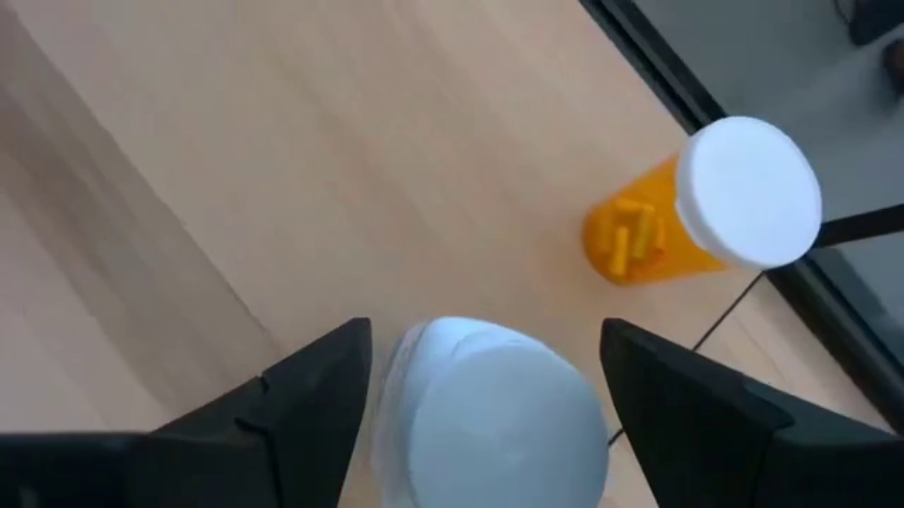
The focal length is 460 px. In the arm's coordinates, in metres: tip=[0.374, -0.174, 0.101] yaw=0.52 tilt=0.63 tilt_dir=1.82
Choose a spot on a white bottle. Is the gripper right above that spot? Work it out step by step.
White bottle: pixel (488, 409)
Spot straight below the gripper: (493, 333)
Gap right in the picture ≈ -0.008 m
Gap up in the picture ≈ -0.016 m
Picture right, in the arm's axes = (cos(yaw), sin(yaw)) = (cos(0.52), sin(0.52)) = (0.868, 0.497)
Picture up, in the arm's axes = (-sin(yaw), cos(yaw)) = (-0.497, 0.868)
Move = gap right × picture right + gap up × picture up = -0.008 × (0.868, 0.497) + (-0.016) × (-0.497, 0.868) = (0.001, -0.018) m
Goal = tip + move = (0.374, -0.174) + (0.001, -0.018) = (0.375, -0.192) m
Length of the move = √(0.001² + (-0.018)²) = 0.018 m
Lined up (within 0.02 m)? 0.018 < 0.02, so yes
